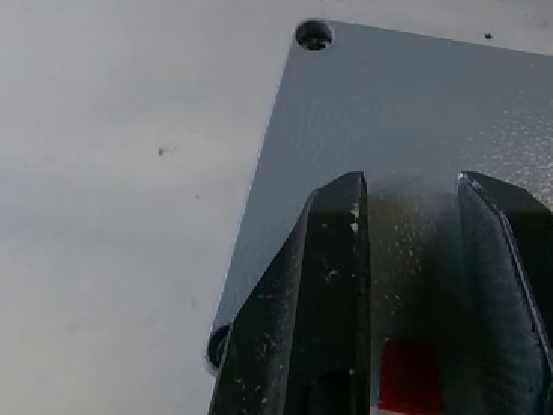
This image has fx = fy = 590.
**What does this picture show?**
Two dark gripper fingers are over a flat grey object with holes at its corners and a red patch, resting on a pale surface.

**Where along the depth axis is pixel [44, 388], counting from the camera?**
Pixel [44, 388] sits about 15.9 cm away.

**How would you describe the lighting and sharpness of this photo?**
Dim and somewhat blurry

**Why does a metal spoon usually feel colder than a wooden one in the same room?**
Metal conducts heat away from your hand faster than wood does.

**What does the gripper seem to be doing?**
Reaching toward a flat panel-like object

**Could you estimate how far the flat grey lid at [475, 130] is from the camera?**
About 10.5 cm from the camera.

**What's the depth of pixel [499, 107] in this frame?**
I'd estimate 10.6 cm.

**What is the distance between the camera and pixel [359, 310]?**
About 6.5 cm.

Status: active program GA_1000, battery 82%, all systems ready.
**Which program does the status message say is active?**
GA_1000

